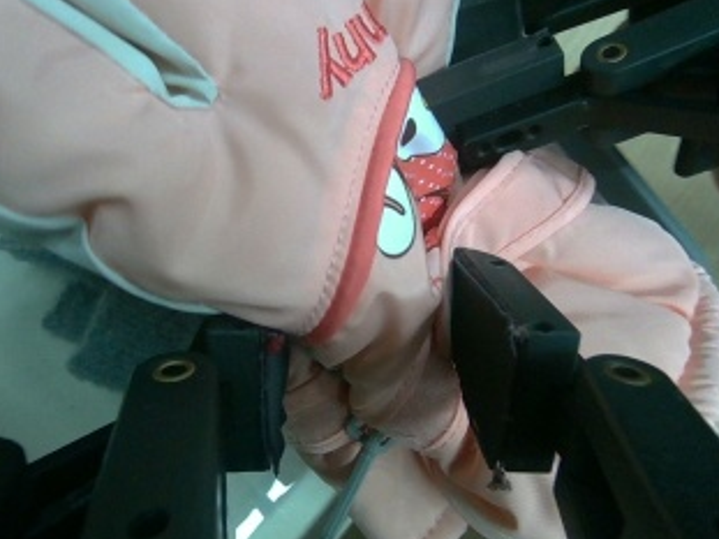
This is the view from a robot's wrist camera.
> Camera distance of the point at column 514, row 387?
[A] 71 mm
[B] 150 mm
[A] 71 mm
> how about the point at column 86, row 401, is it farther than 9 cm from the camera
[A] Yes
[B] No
[A] Yes
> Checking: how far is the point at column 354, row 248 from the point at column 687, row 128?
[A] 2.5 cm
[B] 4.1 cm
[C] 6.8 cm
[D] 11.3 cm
[C] 6.8 cm
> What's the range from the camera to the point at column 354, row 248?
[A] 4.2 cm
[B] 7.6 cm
[B] 7.6 cm
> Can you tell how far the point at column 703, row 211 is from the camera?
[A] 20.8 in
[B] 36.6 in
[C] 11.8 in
[C] 11.8 in
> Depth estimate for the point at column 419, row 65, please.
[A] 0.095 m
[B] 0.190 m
[A] 0.095 m
